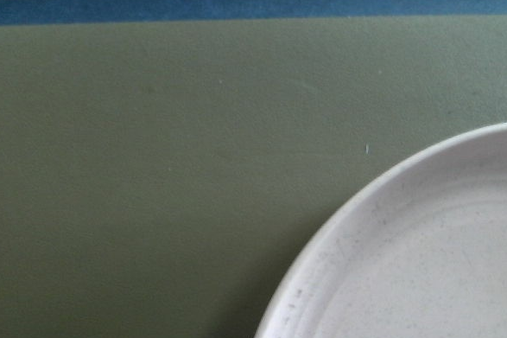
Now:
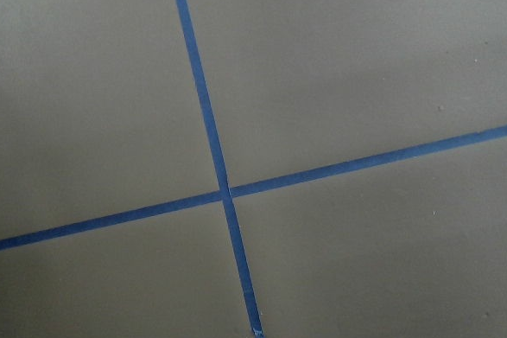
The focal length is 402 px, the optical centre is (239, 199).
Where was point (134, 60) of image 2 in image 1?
out of view
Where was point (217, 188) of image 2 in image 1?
out of view
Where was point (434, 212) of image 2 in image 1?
[365, 150]
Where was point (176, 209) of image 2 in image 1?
out of view
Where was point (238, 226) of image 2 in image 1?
out of view
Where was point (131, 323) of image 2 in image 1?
out of view
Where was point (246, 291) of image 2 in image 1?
out of view
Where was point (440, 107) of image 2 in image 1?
out of view
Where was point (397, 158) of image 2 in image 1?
[310, 18]
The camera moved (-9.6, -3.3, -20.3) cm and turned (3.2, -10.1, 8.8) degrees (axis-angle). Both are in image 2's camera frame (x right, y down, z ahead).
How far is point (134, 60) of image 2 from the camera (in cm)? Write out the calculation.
Same point in image 1: out of view, so can't triangulate
Depth ≈ 37.4 cm
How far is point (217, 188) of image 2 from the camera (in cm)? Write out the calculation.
Same point in image 1: out of view, so can't triangulate
Depth ≈ 37.2 cm
